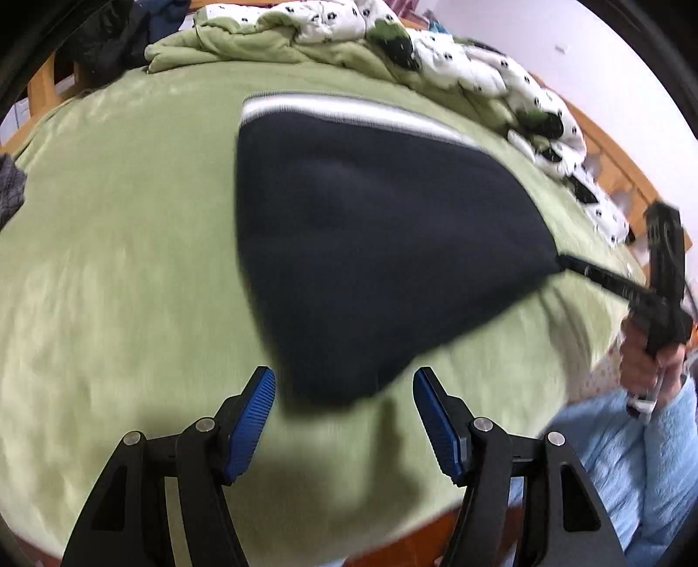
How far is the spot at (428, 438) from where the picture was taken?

12.9 centimeters.

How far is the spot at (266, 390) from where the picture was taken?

10.1 centimeters.

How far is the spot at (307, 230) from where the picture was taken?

15.1 centimeters.

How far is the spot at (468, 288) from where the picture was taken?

16.6 centimeters.

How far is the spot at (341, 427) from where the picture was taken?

12.1 centimeters.

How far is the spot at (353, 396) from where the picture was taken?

12.7 centimeters.

